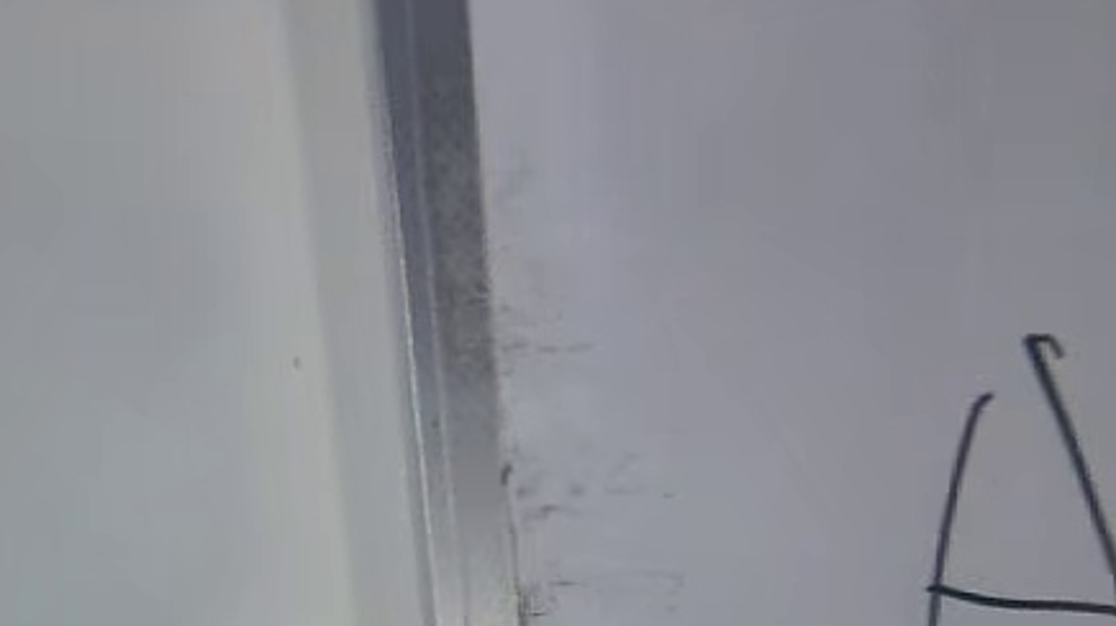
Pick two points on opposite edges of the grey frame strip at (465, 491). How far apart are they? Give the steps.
True size ≈ 1.6 cm
Edge pixels: (424, 495), (503, 488)
Size in pixels = √((503 - 424)² + (495 - 488)²) = 79 px
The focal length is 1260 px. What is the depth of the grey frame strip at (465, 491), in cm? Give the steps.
Distance = focal length · true size / size in pixels = 1260 · 1.6 / 79 = 25.5 cm
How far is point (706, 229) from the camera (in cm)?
23.6
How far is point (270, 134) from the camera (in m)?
0.231
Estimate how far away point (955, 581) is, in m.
0.256
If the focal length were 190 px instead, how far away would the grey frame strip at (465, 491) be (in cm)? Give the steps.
Distance = focal length · true size / size in pixels = 190 · 1.6 / 79 = 3.8 cm
